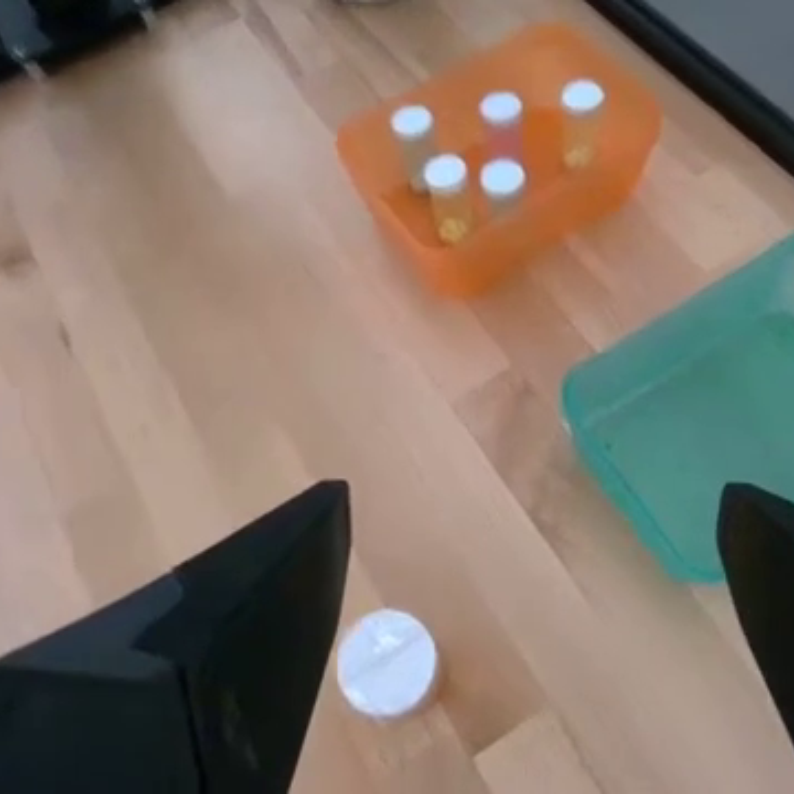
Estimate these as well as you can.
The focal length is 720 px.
1. With fake shallow focus locked on the nearest part of the scene, which of the small bottle at (x=583, y=98) or the white cap at (x=387, y=658) would look crisper?
the white cap
2. Suppose the frame were flipped horizontally; would the small bottle at (x=583, y=98) then be rightward of the white cap at (x=387, y=658)?
no
3. If the white cap at (x=387, y=658) were turned to face away from the small bottle at (x=583, y=98), which way would it face in the image, left or right?
left
4. To close the horizontal gap between the white-capped bottle at (x=413, y=120) and the gripper by moving only the white-capped bottle at (x=413, y=120), should it be shifted left or right?
right
5. From the camera's view, which side of the gripper, right or left, is the same side the white-capped bottle at (x=413, y=120) is on?
left
6. Sweeping upward from the bottom border of the picture, would the white-capped bottle at (x=413, y=120) be reached after the white cap at (x=387, y=658)?
yes
